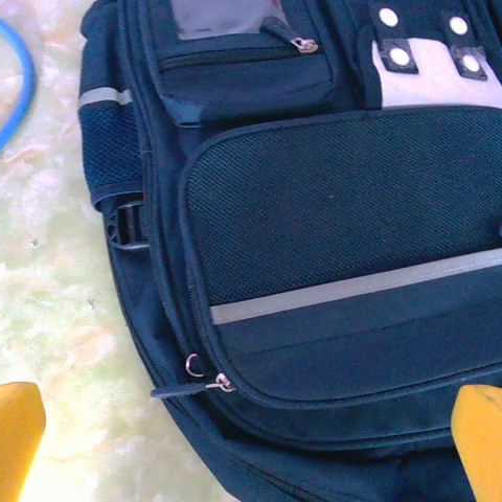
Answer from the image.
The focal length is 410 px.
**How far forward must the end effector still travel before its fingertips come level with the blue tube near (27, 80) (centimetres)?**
28.0

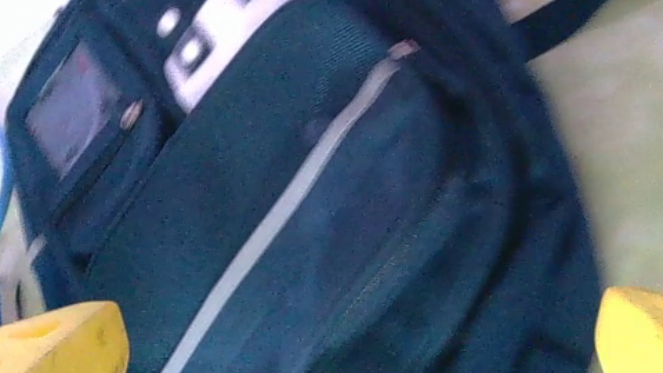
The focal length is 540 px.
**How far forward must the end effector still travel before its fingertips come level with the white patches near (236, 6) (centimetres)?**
25.7

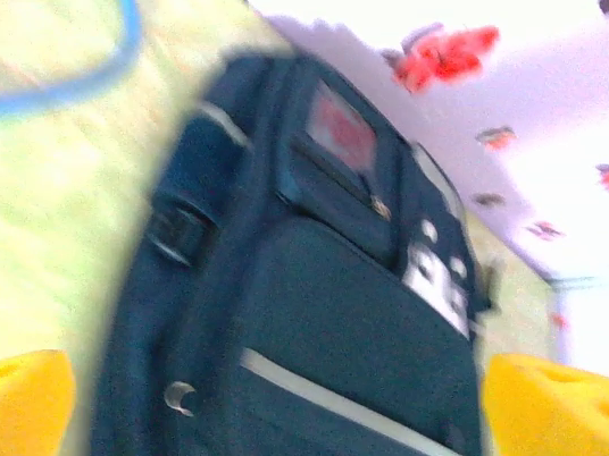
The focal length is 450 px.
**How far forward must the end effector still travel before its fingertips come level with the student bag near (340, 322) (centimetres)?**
14.9

